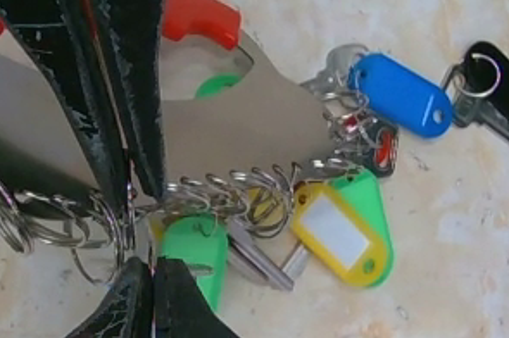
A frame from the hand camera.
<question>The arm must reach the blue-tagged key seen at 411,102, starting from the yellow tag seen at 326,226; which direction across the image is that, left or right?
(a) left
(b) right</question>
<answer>b</answer>
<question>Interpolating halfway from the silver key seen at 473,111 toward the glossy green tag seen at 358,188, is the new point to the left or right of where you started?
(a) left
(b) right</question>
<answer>a</answer>
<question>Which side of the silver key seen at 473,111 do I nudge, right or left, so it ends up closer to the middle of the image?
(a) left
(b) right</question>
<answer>b</answer>
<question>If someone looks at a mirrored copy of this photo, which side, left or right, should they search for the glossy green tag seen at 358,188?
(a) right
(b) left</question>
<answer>b</answer>
